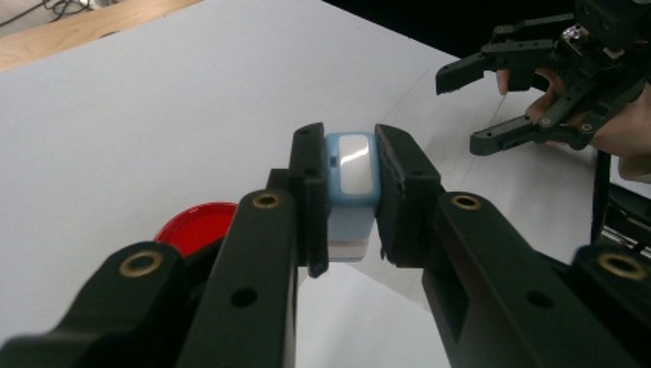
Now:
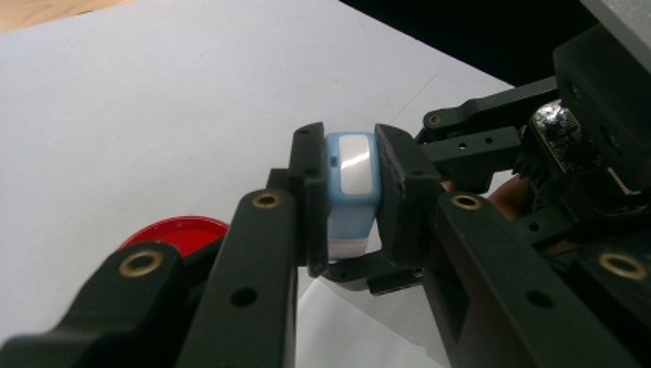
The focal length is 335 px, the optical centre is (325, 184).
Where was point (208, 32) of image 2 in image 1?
[218, 44]
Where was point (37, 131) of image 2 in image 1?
[81, 139]
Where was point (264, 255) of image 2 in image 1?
on the gripper
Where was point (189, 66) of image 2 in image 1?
[204, 76]
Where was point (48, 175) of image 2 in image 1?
[94, 176]
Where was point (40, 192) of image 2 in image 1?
[89, 190]
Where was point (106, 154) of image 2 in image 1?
[140, 156]
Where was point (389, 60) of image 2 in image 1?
[384, 59]
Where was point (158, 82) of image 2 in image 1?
[178, 91]
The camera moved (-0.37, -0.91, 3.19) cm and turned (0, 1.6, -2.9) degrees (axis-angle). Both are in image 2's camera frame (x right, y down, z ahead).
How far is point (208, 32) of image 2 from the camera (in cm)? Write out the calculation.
Same point in image 1: (218, 44)
Lens distortion: small
Corrected for the turn = (218, 44) rotated by (0, -1.6, 2.9) degrees = (215, 37)
Parallax in x = 215 − 208 = 7 px, too small to triangulate
Estimated depth ≈ 33.5 cm
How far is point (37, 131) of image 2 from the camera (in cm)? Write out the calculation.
Same point in image 1: (81, 139)
Lens distortion: small
Corrected for the turn = (81, 139) rotated by (0, -1.6, 2.9) degrees = (69, 125)
Parallax in x = 69 − 37 = 32 px
Pixels from centre = 69 − 325 = -256 px
Depth = (focal length × move right − pixels from centre × move ahead) ÷ parallax = (335 × (-0.37) − (-256) × 3.19) ÷ 32 = (-123.95 − (-816.64)) ÷ 32 = 692.69 ÷ 32 = 21.6 cm
